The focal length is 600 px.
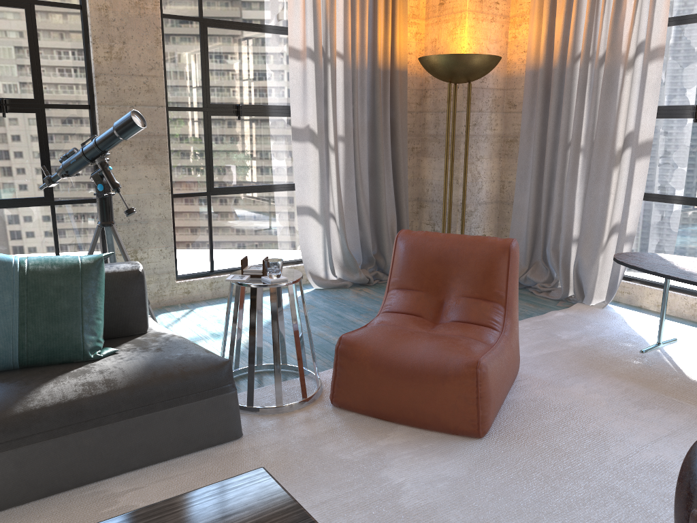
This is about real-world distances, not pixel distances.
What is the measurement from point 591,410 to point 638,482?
1.90ft

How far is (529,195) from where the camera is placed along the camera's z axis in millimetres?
4971

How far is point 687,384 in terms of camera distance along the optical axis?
317 cm

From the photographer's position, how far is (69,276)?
2.47 m

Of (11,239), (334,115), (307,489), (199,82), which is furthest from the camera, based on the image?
(334,115)

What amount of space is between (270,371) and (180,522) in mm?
1766

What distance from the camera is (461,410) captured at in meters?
2.60

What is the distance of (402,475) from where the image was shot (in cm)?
232

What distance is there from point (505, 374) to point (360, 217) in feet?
8.17

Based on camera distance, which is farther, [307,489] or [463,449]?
[463,449]

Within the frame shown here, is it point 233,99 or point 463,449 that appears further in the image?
point 233,99

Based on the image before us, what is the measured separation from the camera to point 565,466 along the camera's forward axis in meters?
2.41

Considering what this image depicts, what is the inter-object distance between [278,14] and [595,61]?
7.90 ft

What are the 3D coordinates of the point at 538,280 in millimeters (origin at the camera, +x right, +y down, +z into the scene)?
(1548, 152, 4912)

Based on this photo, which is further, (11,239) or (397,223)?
(397,223)

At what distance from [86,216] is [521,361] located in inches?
119

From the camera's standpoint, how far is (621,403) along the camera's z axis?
2.95m

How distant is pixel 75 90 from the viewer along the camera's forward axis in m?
3.97

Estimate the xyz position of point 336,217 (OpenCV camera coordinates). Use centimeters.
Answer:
(-10, -36, 490)

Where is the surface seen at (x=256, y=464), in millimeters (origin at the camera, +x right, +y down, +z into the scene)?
(-368, 808, 2408)

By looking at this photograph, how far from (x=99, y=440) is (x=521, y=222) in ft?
12.7

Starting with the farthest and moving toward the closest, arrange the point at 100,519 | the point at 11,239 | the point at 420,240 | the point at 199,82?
the point at 199,82 → the point at 11,239 → the point at 420,240 → the point at 100,519

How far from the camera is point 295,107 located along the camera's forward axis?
15.4 ft
